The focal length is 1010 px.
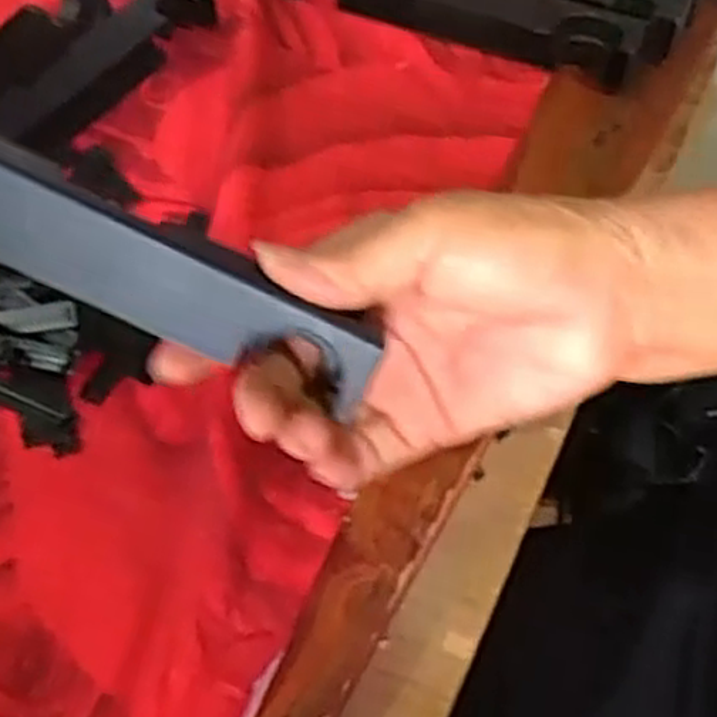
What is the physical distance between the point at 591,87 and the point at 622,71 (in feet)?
0.07

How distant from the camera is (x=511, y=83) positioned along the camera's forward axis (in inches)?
19.96

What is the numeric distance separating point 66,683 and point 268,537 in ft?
0.27

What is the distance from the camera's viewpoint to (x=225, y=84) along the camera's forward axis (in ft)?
1.63

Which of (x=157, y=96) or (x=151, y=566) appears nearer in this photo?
(x=151, y=566)

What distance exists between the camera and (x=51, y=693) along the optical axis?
331 millimetres

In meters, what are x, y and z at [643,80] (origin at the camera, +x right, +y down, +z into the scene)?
(0.144, -0.141, 0.515)

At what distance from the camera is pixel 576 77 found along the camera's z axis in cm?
50.8

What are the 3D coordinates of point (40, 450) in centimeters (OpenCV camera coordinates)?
(-12.3, 3.5, 38.7)

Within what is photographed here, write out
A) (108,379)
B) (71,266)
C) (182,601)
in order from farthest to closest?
(108,379), (182,601), (71,266)

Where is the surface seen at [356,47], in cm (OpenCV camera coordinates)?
(-0.1, -16.4, 53.0)

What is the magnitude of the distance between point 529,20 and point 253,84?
0.14m

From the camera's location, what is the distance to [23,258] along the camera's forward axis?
1.016ft

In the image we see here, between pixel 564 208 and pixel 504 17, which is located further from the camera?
pixel 504 17

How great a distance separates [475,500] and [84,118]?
0.909 ft

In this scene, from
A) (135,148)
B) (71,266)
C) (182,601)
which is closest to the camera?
(71,266)

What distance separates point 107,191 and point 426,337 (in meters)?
0.20

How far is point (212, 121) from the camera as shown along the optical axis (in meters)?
0.49

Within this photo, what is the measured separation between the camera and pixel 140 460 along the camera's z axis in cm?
37.9

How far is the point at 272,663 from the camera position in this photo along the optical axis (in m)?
0.34

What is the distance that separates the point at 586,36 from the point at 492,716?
32.4 centimetres

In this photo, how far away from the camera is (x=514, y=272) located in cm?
31.5
